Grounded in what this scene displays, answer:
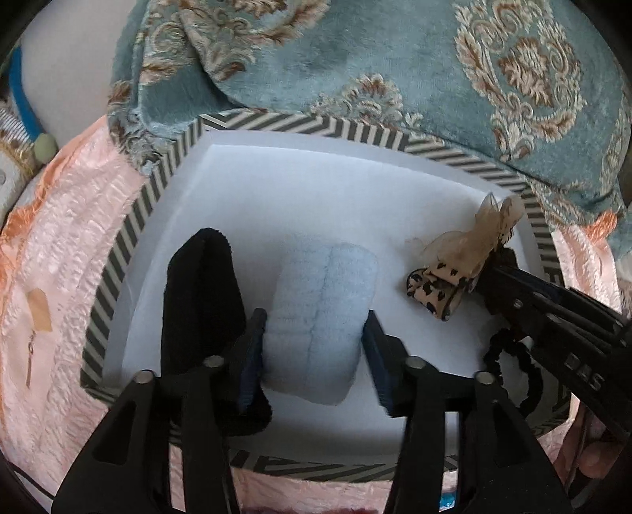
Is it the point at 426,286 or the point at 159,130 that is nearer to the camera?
the point at 426,286

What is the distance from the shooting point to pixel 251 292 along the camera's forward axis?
5.57 inches

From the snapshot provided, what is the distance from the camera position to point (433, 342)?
0.133m

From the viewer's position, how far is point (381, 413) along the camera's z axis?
0.372 ft

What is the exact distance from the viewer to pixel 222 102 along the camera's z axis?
0.205 m

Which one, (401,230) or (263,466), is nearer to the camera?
(263,466)

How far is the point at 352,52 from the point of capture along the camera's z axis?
165 mm

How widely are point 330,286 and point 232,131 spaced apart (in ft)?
0.538

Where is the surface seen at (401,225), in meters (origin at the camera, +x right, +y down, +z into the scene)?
(0.065, -0.024, 0.169)

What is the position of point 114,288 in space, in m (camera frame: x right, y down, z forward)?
(-0.123, 0.018, 0.114)

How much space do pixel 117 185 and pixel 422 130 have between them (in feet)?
1.010

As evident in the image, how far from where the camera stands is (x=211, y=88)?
19.1 centimetres

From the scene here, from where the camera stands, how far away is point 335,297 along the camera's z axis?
0.357 feet

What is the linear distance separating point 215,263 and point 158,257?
7.2 centimetres

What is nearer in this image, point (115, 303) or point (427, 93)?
point (115, 303)

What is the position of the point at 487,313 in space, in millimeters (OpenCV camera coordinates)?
(127, 39, 141)

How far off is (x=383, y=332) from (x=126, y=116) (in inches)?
12.12

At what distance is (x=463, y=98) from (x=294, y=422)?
0.298 metres

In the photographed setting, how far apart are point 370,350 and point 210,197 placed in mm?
154

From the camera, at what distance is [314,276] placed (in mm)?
113

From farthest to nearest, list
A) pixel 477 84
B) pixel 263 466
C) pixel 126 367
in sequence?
pixel 477 84 → pixel 126 367 → pixel 263 466

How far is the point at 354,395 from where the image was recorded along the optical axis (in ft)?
0.388

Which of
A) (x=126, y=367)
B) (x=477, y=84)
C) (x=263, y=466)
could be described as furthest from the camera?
(x=477, y=84)
